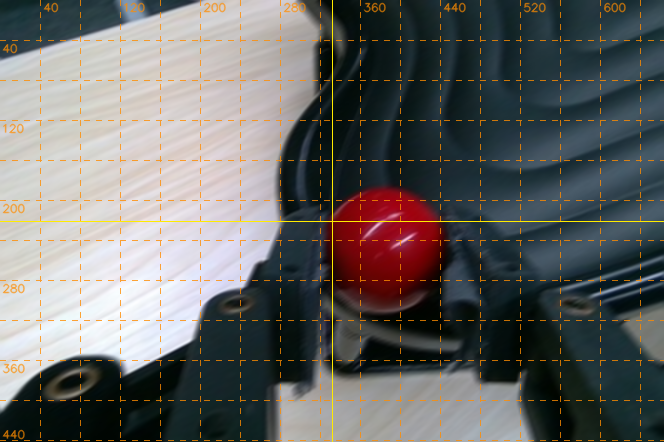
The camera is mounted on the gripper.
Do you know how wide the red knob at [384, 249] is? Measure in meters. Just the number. 0.028
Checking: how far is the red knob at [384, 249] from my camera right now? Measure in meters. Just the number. 0.090
